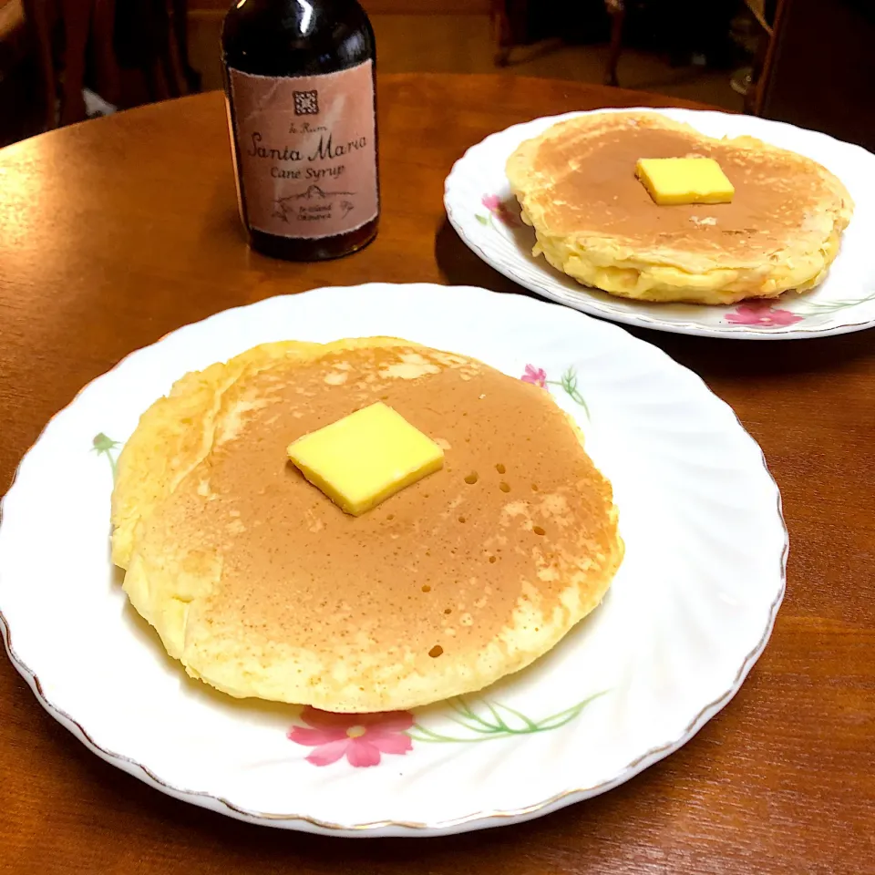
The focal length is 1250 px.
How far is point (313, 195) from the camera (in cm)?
52.6
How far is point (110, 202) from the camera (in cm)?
59.1
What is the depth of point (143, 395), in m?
0.441
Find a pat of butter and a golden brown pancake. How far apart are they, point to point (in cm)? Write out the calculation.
Pat of butter: at (365, 458), depth ~ 38.7 cm
Golden brown pancake: at (379, 564), depth ~ 36.7 cm
Gap in the image plane ~ 3.1 cm
Depth gap = 38.7 - 36.7 = 2.0 cm
Total distance = sqrt(gap in the image plane**2 + depth gap**2) = sqrt(3.1**2 + 2.0**2) = 3.7 cm
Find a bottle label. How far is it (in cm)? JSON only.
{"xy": [306, 151], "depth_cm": 51.0}
